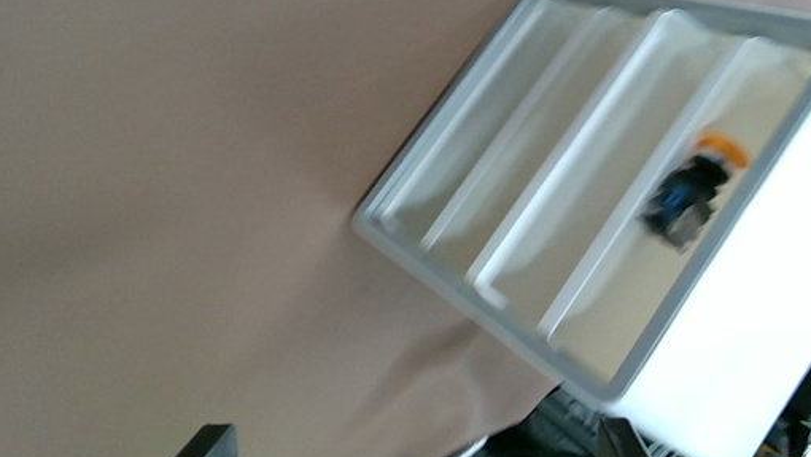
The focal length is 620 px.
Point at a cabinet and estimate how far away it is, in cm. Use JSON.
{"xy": [775, 324], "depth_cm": 46.0}
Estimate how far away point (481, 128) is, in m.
0.540
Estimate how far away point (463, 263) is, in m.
0.460
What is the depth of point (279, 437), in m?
0.591
